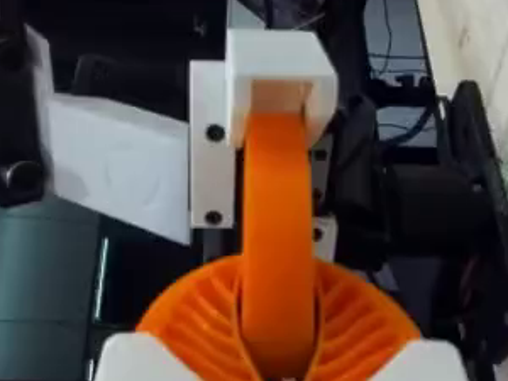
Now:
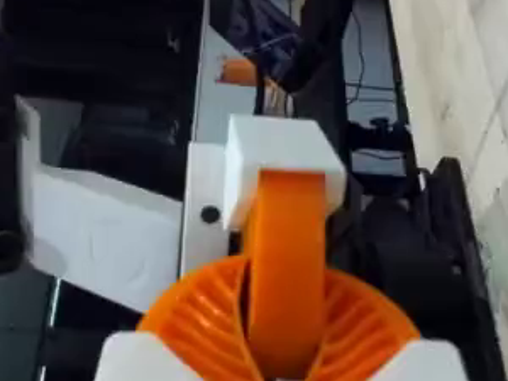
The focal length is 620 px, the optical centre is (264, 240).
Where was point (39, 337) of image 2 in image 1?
[86, 328]
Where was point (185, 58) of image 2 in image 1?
[213, 40]
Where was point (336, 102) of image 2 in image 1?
[358, 58]
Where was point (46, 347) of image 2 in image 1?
[93, 337]
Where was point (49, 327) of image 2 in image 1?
[95, 319]
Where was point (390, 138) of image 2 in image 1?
[415, 92]
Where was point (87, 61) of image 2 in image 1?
[115, 53]
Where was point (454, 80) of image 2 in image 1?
[470, 5]
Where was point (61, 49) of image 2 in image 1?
[90, 43]
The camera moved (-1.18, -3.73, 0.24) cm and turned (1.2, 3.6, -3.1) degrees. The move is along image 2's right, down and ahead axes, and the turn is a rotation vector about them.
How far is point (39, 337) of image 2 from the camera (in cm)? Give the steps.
Same point in image 1: (86, 328)
Lens distortion: small
With the camera's turn undone = (86, 328) rotated by (-1.2, -3.6, 3.1) degrees = (37, 332)
Shift in y = 332 - 337 = -5 px, too small to triangulate
Estimated depth ≈ 386.5 cm
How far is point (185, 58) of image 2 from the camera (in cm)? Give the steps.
Same point in image 1: (213, 40)
Lens distortion: small
With the camera's turn undone = (213, 40) rotated by (-1.2, -3.6, 3.1) degrees = (185, 49)
Shift in y = 49 - 58 = -9 px, too small to triangulate
Estimated depth ≈ 391.4 cm
